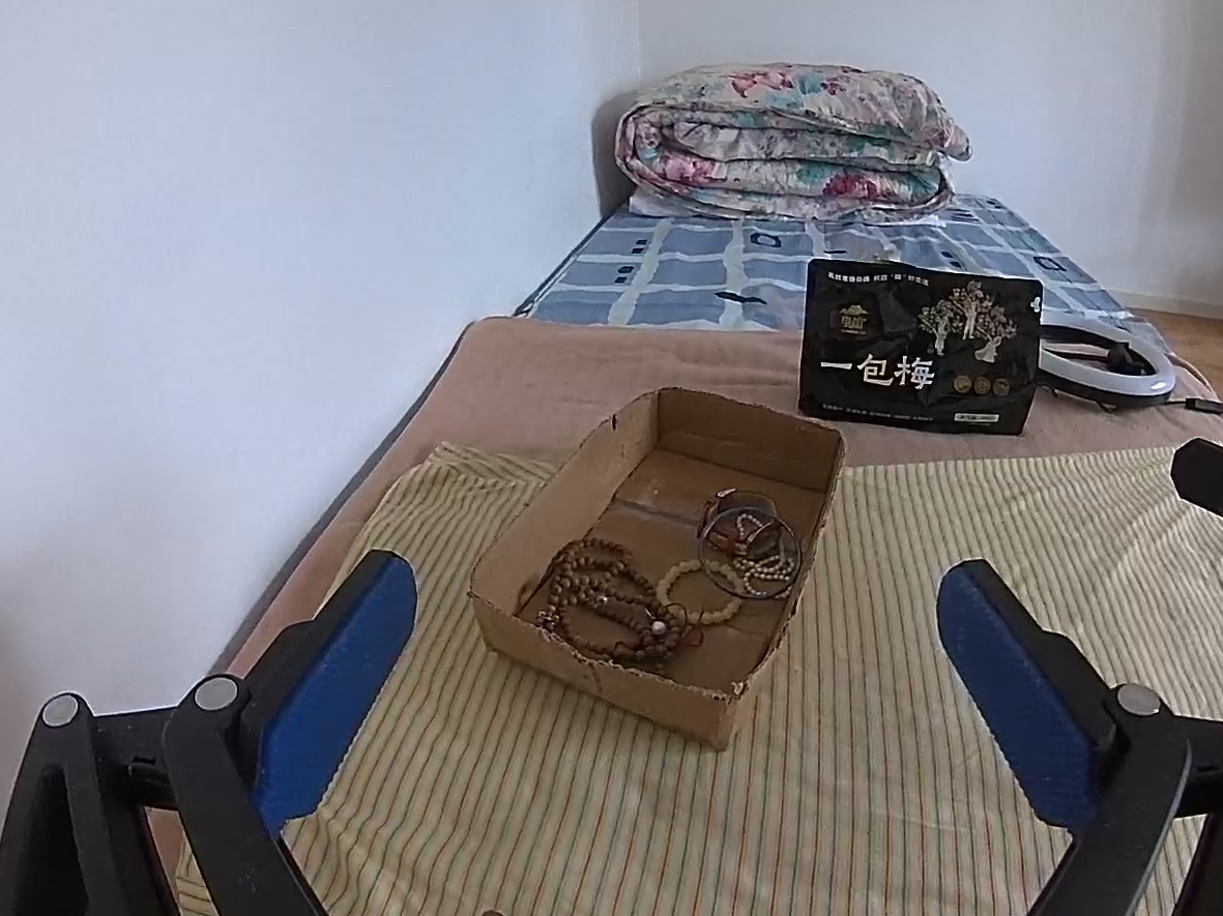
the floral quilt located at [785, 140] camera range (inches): 48.8
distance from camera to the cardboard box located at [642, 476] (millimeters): 514
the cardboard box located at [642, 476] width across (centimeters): 18.6
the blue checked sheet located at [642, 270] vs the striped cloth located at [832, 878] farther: blue checked sheet
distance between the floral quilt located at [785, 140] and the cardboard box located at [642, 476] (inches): 37.8
